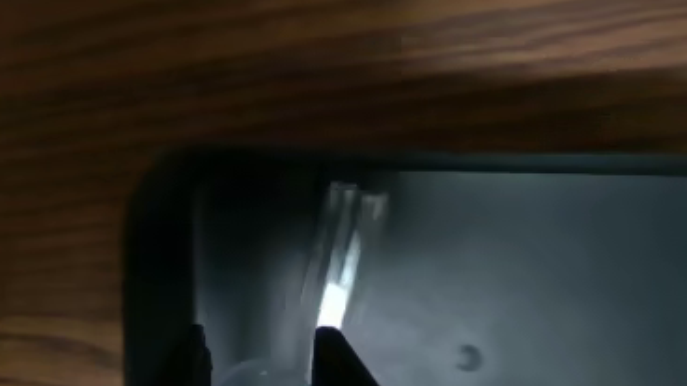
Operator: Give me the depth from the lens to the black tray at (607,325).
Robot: Approx. 19.7 cm
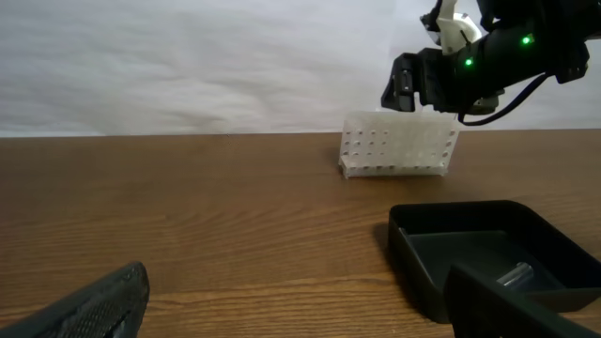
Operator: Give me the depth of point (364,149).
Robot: Approx. 48.3 cm
